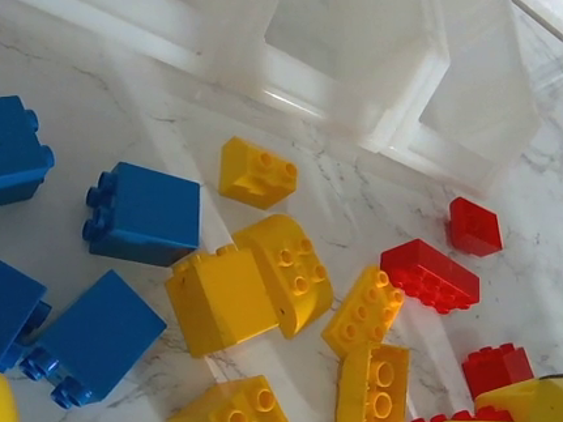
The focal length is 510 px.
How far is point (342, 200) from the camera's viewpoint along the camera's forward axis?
0.340 m

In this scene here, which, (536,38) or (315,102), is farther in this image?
(536,38)

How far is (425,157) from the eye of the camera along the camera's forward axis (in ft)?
1.164

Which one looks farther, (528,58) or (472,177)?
(528,58)

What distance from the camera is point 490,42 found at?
1.453 feet

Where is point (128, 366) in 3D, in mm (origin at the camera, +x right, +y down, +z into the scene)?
(-56, 57, 183)

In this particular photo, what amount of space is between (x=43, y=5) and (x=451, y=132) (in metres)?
0.336

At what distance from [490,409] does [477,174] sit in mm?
183

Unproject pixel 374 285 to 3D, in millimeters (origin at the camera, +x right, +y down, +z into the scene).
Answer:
(57, 46, 314)

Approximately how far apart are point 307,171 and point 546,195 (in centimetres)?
33.7

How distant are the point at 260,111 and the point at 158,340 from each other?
158mm

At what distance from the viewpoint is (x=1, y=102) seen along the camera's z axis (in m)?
0.192

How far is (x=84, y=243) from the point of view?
223 millimetres

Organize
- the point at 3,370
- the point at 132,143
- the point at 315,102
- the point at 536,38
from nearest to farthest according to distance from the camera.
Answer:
the point at 3,370 → the point at 132,143 → the point at 315,102 → the point at 536,38

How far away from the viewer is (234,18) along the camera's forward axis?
0.264m

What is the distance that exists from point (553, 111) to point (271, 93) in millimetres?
493

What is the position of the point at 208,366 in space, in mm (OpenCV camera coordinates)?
(-35, 74, 237)

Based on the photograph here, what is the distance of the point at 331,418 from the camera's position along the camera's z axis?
270 mm

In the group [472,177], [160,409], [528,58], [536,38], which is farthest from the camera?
[536,38]

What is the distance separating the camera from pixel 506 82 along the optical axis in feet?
1.389

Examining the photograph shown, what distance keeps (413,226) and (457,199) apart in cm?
4.3

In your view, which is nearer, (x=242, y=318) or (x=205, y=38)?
(x=242, y=318)

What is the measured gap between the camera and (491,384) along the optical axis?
338 mm
